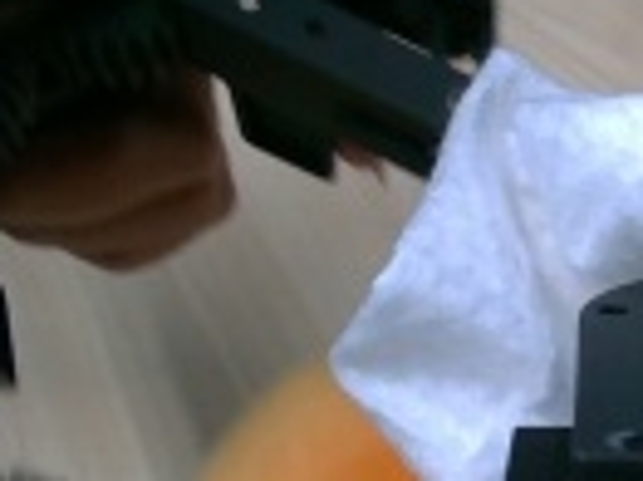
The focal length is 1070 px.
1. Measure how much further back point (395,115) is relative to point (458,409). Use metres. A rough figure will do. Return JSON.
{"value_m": 0.03}
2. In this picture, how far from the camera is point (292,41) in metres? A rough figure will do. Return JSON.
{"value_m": 0.15}
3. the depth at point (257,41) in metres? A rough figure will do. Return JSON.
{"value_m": 0.15}
